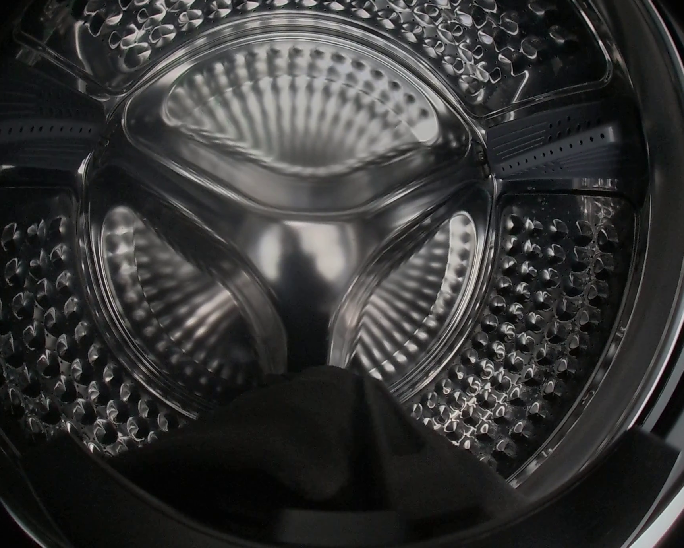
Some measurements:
Input: Please tell me the depth of the spot at pixel <452, 208> as seen from the camera. (Unit: inches) Answer in a sentence.
Output: From where the picture was taken, the spot at pixel <452, 208> is about 8.4 inches away.
Input: Between the spot at pixel <513, 204> and the spot at pixel <489, 297>, what's closest to the camera? Answer in a sentence.
Output: In this photo, of the spot at pixel <513, 204> and the spot at pixel <489, 297>, the one closer to the camera is the spot at pixel <513, 204>.
Input: Of the spot at pixel <239, 144> and the spot at pixel <480, 172>, which is a longer way from the camera? Answer in a sentence.
Output: Out of the spot at pixel <239, 144> and the spot at pixel <480, 172>, the one further from the camera is the spot at pixel <480, 172>.
Input: Let me know the depth of the spot at pixel <475, 372>. (Unit: inches) Answer in a sentence.
Output: Relative to the camera, the spot at pixel <475, 372> sits at a depth of 9.1 inches.
Input: How far off is the spot at pixel <466, 422> from whoever took this picture? (Unit: inches) Answer in a sentence.
Output: The distance between the lens and the spot at pixel <466, 422> is 7.8 inches.
Input: Estimate the true distance between the spot at pixel <480, 172> and the spot at pixel <489, 297>. (Unit: inches) Answer in a sentence.
Output: A straight line from the spot at pixel <480, 172> to the spot at pixel <489, 297> would be 6.7 inches long.
